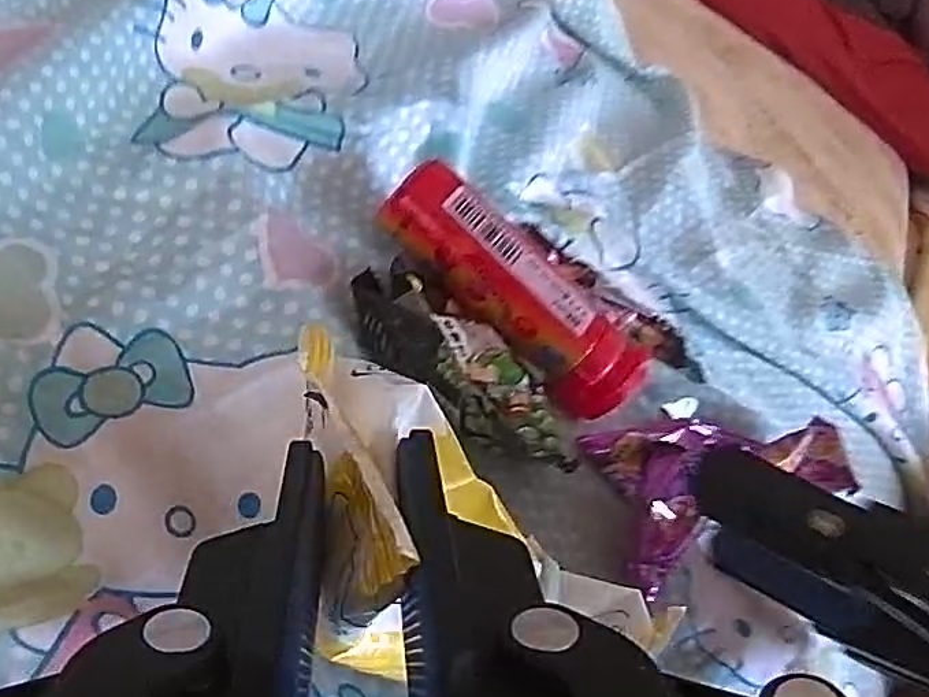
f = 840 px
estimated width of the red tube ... 3 centimetres
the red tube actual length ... 10 centimetres
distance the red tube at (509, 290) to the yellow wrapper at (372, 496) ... 15 centimetres
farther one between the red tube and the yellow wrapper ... the red tube
